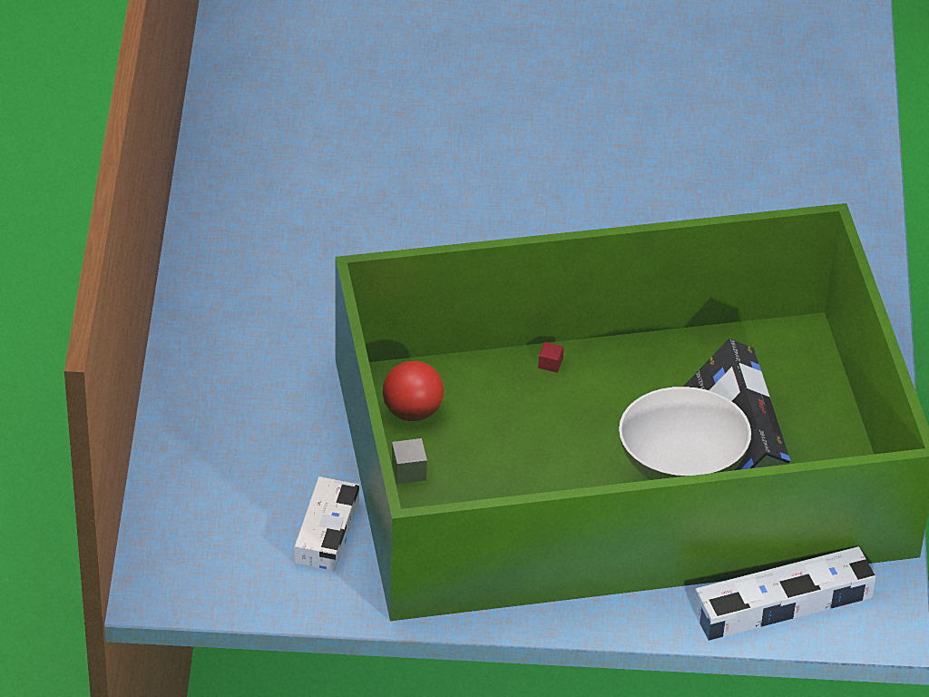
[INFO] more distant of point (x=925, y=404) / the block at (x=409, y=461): point (x=925, y=404)
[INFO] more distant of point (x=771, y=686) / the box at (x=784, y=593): point (x=771, y=686)
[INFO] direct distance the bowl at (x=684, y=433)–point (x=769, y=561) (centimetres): 19
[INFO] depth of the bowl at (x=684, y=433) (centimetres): 393
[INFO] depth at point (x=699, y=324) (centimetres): 412
